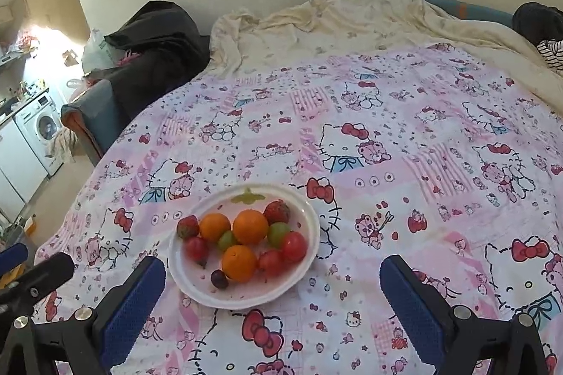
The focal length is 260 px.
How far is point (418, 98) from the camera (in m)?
0.487
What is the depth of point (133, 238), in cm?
37.3
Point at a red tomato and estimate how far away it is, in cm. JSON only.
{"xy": [293, 249], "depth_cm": 29.2}
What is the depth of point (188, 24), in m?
1.119
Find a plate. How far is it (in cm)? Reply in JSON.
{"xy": [194, 281], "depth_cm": 29.9}
